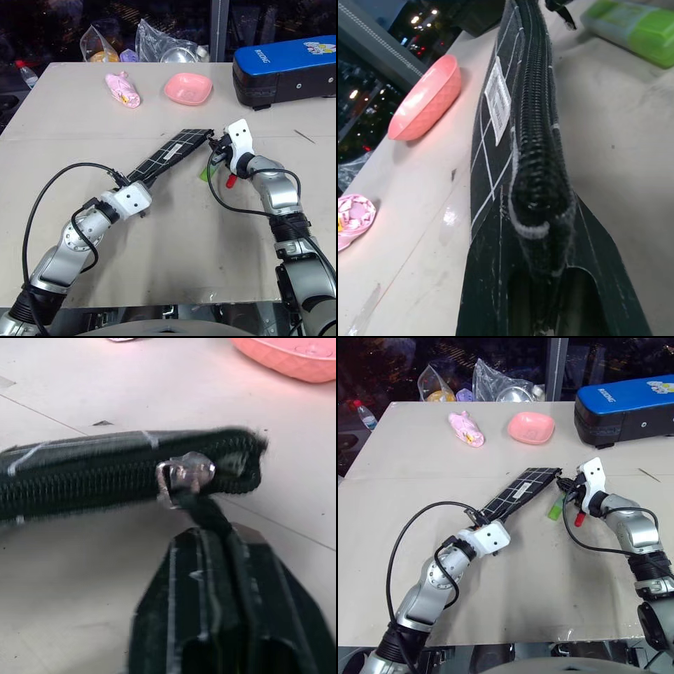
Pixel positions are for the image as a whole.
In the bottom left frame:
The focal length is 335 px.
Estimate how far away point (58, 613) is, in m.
0.136
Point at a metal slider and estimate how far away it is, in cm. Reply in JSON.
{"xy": [183, 476], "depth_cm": 8.5}
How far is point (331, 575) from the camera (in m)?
0.140
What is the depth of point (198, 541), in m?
0.077
